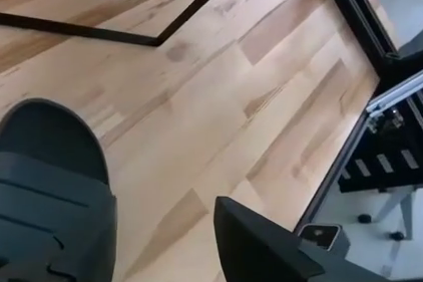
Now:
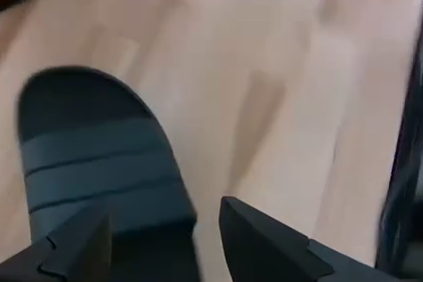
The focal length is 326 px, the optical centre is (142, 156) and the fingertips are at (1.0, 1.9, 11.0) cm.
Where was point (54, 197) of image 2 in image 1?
[6, 213]
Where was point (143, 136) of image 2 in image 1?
[95, 197]
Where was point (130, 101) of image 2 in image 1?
[98, 162]
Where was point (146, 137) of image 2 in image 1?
[97, 199]
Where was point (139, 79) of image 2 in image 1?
[109, 147]
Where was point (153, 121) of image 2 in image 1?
[107, 188]
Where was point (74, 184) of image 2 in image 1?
[27, 209]
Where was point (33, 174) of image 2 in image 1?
out of view
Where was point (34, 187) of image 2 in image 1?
out of view
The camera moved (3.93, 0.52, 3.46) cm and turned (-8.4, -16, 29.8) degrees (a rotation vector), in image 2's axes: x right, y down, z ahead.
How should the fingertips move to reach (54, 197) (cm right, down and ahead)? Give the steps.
Match in image 1: (6, 213)
Lens distortion: small
With the camera's turn undone = (6, 213) rotated by (8.4, 16, -29.8) degrees = (132, 197)
Disparity in x = 132 - 54 = 78 px
Pixels from centre = 132 - 142 = -10 px
Depth = (focal length · move right - pixels from centre · move ahead) / disparity = (326 · 3.93 - (-10) · 3.46) / 78 = (1281.18 - (-34.6)) / 78 = 1315.78 / 78 = 16.9 cm
Right of the camera = (x - centre x) · depth / focal length = (54 - 142) · 16.9 / 326 = -4.6 cm
Down from the camera = (y - centre y) · depth / focal length = (197 - 156) · 16.9 / 326 = 2.1 cm
From the fingertips = (right, down, depth) - fingertips = (-4.6, 2.1, 16.9) - (1.0, 1.9, 11.0) = (-5.6, 0.2, 5.9) cm
Between the fingers? no
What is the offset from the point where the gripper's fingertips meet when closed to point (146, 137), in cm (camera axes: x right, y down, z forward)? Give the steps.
Match in image 1: (97, 199)
Lens distortion: small
With the camera's turn undone = (97, 199) rotated by (8.4, 16, -29.8) degrees = (200, 146)
Disparity in x = 200 - 146 = 54 px
Pixels from centre = 200 - 142 = 58 px
Depth = (focal length · move right - pixels from centre · move ahead) / disparity = (326 · 3.93 - 58 · 3.46) / 54 = (1281.18 - 200.68) / 54 = 1080.5 / 54 = 20.0 cm
Right of the camera = (x - centre x) · depth / focal length = (146 - 142) · 20.0 / 326 = 0.2 cm
Down from the camera = (y - centre y) · depth / focal length = (137 - 156) · 20.0 / 326 = -1.2 cm
From the fingertips = (right, down, depth) - fingertips = (0.2, -1.2, 20.0) - (1.0, 1.9, 11.0) = (-0.8, -3.1, 9.0) cm
Between the fingers? no
